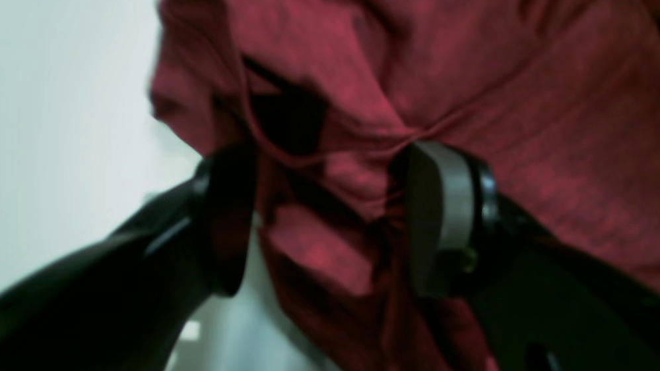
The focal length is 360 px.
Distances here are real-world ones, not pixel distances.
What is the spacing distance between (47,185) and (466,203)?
179 millimetres

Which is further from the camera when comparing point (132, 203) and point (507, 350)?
point (132, 203)

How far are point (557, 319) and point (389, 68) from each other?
3.38 inches

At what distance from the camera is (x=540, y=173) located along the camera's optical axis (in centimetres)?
11.9

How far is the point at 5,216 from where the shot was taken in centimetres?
16.8

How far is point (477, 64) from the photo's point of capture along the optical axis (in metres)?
0.116

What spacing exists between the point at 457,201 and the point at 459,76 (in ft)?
0.184

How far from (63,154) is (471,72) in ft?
0.567

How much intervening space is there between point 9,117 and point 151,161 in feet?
0.234

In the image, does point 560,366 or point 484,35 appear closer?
point 560,366

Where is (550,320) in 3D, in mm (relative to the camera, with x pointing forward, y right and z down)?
(62, 40, 24)

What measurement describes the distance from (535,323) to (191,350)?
0.143 metres

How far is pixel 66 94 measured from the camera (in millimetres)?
161

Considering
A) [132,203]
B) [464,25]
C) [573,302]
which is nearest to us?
[573,302]

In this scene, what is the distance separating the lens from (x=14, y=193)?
167 millimetres

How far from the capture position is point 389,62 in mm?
117

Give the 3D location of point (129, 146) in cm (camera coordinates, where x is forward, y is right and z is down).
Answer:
(15.8, -8.7, -1.7)

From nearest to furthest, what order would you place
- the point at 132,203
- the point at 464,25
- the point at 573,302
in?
the point at 573,302, the point at 464,25, the point at 132,203

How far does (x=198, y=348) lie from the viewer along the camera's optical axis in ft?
0.514

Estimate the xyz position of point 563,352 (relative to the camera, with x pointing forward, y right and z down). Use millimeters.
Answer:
(59, 40, 29)

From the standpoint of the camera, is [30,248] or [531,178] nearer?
[531,178]

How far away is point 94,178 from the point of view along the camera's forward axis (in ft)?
0.528

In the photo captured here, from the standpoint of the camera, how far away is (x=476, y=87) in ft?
0.382
